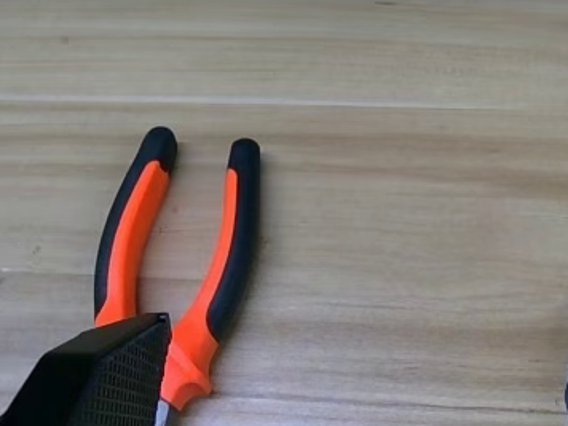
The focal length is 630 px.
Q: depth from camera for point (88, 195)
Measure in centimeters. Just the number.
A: 25
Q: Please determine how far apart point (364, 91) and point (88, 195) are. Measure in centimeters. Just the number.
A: 12
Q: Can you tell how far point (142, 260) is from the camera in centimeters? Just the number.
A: 23
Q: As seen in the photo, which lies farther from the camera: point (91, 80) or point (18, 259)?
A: point (91, 80)
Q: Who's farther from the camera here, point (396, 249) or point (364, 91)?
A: point (364, 91)
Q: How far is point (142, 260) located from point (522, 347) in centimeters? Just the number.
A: 14
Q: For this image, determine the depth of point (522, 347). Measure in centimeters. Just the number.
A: 21
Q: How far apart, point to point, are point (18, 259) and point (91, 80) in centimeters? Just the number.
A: 9
